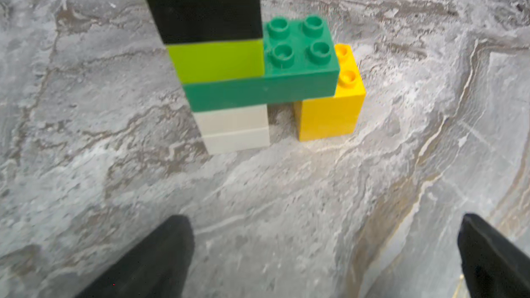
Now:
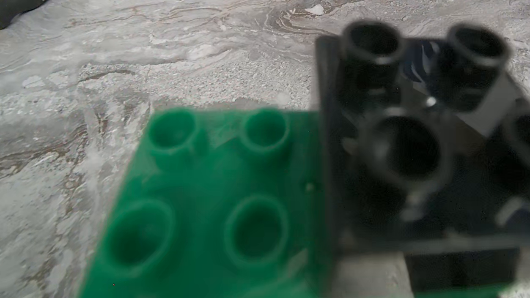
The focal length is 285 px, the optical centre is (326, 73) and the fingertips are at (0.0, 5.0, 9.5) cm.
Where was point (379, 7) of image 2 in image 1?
out of view
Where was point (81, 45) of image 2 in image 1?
out of view
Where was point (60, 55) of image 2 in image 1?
out of view
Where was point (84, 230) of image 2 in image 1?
out of view
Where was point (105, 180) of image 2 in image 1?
[13, 52]
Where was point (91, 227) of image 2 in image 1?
[0, 87]
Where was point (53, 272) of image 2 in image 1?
out of view
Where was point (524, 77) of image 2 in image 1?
out of view
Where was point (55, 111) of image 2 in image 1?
out of view
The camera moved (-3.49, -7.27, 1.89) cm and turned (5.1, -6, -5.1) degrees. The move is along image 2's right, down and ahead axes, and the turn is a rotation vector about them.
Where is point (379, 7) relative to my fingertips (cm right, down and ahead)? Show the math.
Match in image 1: out of view, so can't triangulate
Estimated depth ≈ 32.7 cm
Right of the camera ≈ 6.1 cm
Down from the camera ≈ -7.1 cm
From the fingertips = (right, down, depth) - fingertips = (6.1, -7.1, 32.7) - (0.0, 5.0, 9.5) = (6.1, -12.1, 23.2) cm
If I closed now, would that point be between the fingertips? no
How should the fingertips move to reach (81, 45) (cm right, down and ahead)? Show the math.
Match in image 1: out of view, so can't triangulate
Estimated depth ≈ 24.5 cm
Right of the camera ≈ -21.0 cm
Down from the camera ≈ -2.2 cm
From the fingertips = (right, down, depth) - fingertips = (-21.0, -2.2, 24.5) - (0.0, 5.0, 9.5) = (-21.0, -7.2, 15.0) cm
If I closed now, would that point be between the fingertips? no
